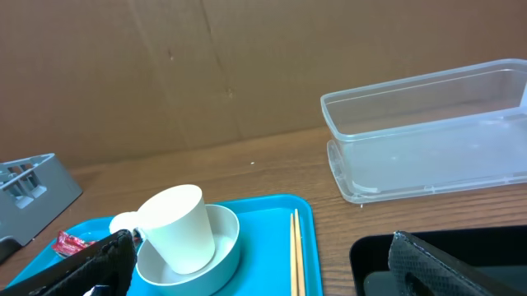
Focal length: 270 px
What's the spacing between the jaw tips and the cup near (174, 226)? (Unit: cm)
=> 20.6 centimeters
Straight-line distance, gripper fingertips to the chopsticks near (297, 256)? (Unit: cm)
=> 23.5 centimeters
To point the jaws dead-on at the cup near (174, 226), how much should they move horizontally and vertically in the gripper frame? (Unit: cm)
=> 9.0 centimeters left, then 11.8 centimeters down
